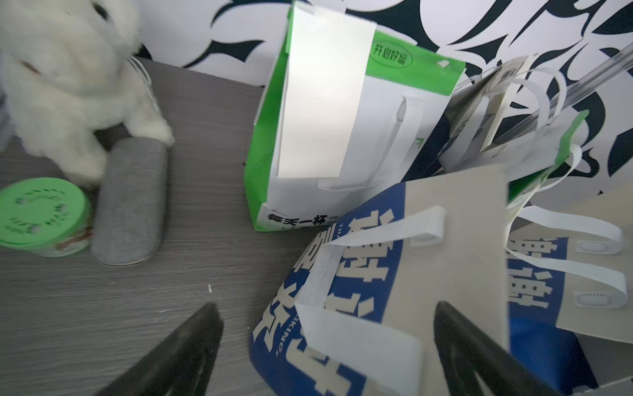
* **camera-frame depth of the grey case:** 25 cm
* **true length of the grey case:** 15 cm
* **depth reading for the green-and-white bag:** 24 cm
